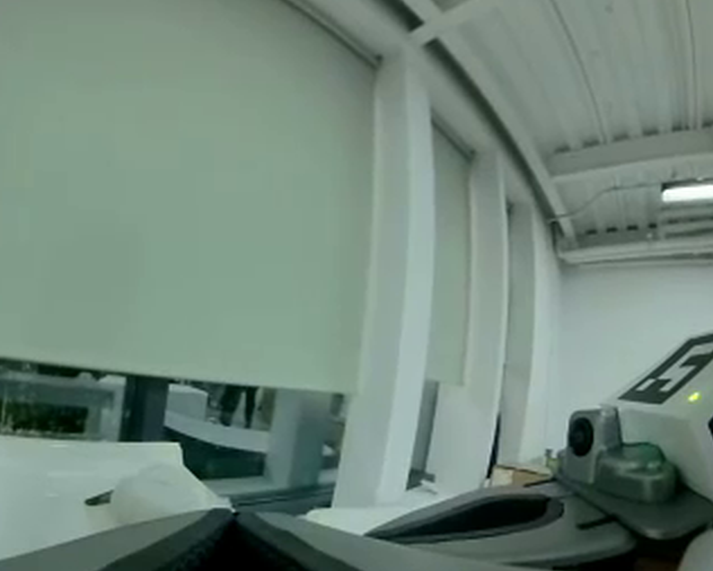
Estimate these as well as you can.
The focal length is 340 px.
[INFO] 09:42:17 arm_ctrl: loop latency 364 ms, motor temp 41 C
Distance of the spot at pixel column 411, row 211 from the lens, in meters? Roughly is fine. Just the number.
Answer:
1.4
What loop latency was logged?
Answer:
The logged loop latency was 364 ms.
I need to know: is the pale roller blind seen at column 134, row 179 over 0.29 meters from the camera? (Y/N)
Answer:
Y
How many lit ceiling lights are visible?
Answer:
One
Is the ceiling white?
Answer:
Yes, the ceiling is white.
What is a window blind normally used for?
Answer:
Blocking light and giving privacy
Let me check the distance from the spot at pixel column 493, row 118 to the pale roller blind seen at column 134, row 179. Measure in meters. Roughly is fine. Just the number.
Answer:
2.4
